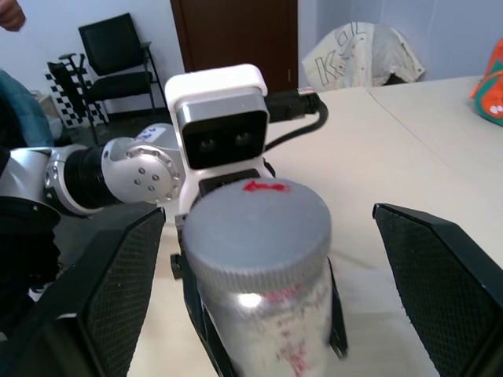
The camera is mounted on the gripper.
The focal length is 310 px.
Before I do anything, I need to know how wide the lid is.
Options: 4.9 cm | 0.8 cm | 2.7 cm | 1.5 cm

4.9 cm

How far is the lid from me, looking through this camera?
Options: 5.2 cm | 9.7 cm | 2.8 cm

9.7 cm

